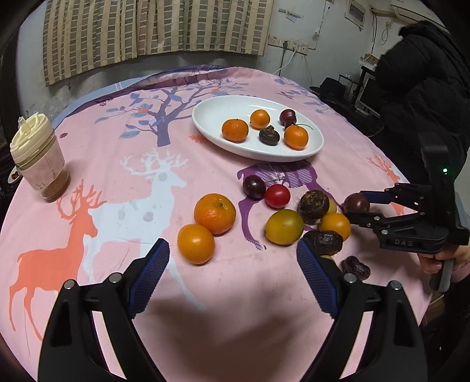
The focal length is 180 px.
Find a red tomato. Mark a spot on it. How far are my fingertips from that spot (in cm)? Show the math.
Where the fingertips would meet: pixel (232, 240), depth ≈ 13.1 cm
Red tomato: pixel (276, 197), depth ≈ 20.5 cm
Ahead = object depth - fingertip depth = 20.5 - 13.1 = 7.4 cm
Right of the fingertips ≈ 5.1 cm
Down from the fingertips ≈ -3.1 cm
Total distance = √(ahead² + right² + down²) = √(7.4² + 5.1² + (-3.1)²) = 9.5 cm
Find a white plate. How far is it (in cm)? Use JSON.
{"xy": [211, 113], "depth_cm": 34.3}
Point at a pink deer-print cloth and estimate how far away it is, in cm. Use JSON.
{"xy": [243, 316], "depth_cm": 13.1}
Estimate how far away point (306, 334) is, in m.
0.118
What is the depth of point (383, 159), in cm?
34.3
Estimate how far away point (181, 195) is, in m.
0.213
